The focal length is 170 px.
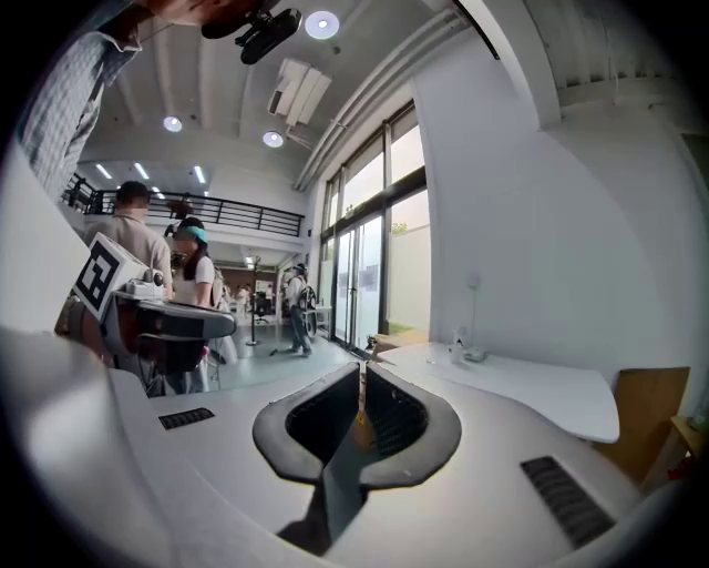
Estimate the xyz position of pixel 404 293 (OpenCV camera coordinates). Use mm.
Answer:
(523, 155, 2047)

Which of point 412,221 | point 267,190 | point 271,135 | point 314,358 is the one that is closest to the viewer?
point 412,221

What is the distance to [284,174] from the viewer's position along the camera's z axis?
453.5 centimetres

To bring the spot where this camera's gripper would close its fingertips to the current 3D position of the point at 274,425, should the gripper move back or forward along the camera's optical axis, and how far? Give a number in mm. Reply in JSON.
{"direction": "back", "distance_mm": 64}

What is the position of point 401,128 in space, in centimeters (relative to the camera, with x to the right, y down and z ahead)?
(68.4, -271.0, 232.1)

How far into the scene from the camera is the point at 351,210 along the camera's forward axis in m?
3.076

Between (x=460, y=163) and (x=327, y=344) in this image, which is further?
(x=327, y=344)

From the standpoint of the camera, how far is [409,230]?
2.088 m

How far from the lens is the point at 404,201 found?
2.185m

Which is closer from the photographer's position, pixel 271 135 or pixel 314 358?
pixel 314 358

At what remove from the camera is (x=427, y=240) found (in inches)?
72.76

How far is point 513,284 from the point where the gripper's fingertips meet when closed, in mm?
1266

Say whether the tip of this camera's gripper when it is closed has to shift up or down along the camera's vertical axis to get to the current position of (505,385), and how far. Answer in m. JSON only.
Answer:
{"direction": "down", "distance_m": 0.392}

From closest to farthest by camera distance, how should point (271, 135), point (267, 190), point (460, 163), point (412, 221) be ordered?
point (460, 163) → point (412, 221) → point (271, 135) → point (267, 190)

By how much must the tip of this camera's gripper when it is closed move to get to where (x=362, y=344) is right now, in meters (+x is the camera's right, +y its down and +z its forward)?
(0.006, 0.967, 2.485)

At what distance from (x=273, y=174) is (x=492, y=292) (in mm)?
6004

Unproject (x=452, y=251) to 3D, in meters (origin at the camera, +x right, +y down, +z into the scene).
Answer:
(0.743, -0.246, 1.284)

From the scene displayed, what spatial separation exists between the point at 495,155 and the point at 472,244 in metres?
0.787

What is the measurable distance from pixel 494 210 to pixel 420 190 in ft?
3.799

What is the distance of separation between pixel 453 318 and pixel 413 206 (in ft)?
5.008

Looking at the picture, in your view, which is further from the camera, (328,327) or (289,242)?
(289,242)

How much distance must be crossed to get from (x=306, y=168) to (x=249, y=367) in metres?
5.033

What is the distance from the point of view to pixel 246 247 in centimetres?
479.3

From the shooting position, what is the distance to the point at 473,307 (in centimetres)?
110.2

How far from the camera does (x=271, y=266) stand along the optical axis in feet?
18.744

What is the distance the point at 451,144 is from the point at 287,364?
331.7 cm

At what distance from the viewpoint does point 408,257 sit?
2.057 metres
